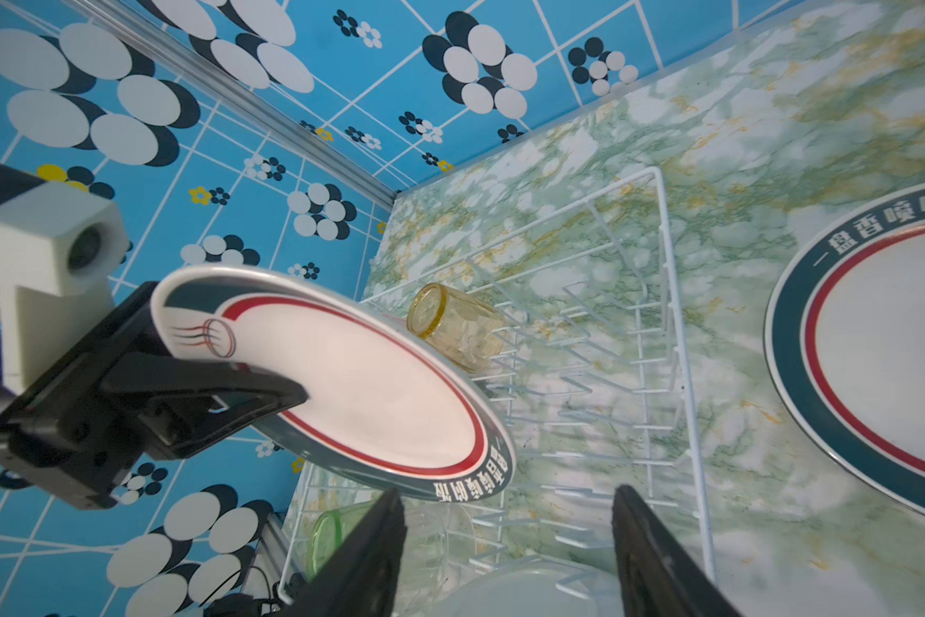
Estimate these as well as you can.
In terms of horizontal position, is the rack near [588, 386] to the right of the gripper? yes
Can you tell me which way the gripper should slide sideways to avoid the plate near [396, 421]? right
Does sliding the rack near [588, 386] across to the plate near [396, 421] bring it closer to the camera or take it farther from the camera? closer
